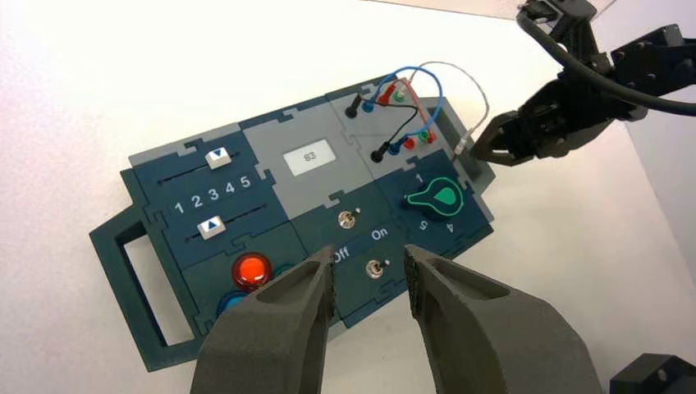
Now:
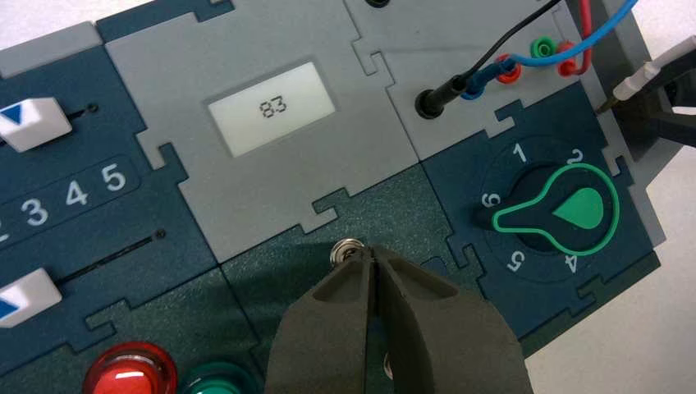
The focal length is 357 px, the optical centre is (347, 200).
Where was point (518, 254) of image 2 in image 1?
[424, 222]
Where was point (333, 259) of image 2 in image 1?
[339, 220]
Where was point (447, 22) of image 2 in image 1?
[381, 124]
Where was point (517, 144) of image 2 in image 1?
[417, 174]
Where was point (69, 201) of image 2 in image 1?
[227, 190]
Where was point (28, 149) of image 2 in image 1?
[215, 168]
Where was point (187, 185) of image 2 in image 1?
[275, 186]
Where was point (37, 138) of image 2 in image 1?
[220, 163]
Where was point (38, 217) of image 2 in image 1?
[215, 196]
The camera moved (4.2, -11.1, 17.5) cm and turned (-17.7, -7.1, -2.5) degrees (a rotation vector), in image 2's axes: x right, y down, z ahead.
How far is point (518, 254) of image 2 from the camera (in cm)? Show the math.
Match in image 1: (424, 222)
Lens distortion: small
With the camera's turn undone = (424, 222) rotated by (17.7, 7.1, 2.5) degrees = (476, 113)
Parallax in y = 113 − 254 = -141 px
Pixels from centre = 113 − 200 = -87 px
Depth = (focal length × move down − pixels from centre × move ahead) ÷ parallax = (357 × (-11.1) − (-87) × 17.5) ÷ (-141) = (-3962.7 − (-1522.5)) ÷ (-141) = -2440.2 ÷ (-141) = 17.3 cm
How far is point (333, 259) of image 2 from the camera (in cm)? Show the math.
Match in image 1: (339, 220)
Lens distortion: small
With the camera's turn undone = (339, 220) rotated by (17.7, 7.1, 2.5) degrees = (386, 108)
Parallax in y = 108 − 259 = -151 px
Pixels from centre = 108 − 200 = -92 px
Depth = (focal length × move down − pixels from centre × move ahead) ÷ parallax = (357 × (-11.1) − (-92) × 17.5) ÷ (-151) = (-3962.7 − (-1610)) ÷ (-151) = -2352.7 ÷ (-151) = 15.6 cm
